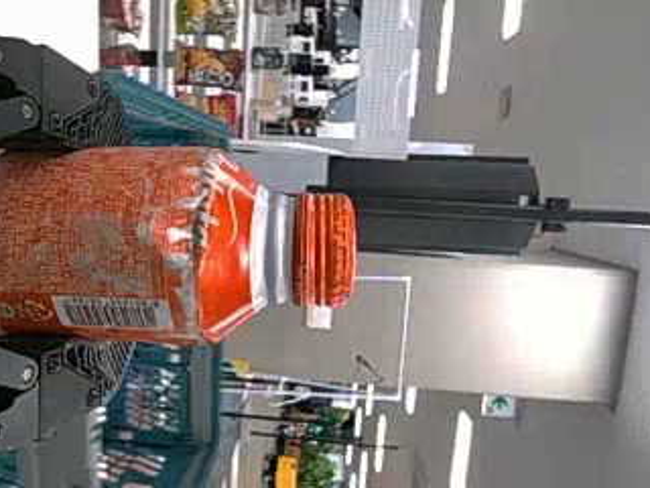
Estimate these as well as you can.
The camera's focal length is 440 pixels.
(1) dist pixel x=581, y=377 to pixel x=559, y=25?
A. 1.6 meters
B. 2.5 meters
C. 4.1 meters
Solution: B.
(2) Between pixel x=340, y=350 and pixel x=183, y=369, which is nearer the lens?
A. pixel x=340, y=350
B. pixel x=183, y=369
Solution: B.
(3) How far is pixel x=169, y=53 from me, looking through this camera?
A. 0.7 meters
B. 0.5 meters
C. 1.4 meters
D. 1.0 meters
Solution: C.
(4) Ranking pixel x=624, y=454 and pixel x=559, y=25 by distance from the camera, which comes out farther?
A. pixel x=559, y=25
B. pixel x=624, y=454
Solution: A.
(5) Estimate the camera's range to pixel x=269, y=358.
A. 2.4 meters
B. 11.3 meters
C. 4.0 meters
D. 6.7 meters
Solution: A.
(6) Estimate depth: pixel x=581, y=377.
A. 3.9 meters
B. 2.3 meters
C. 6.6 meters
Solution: B.
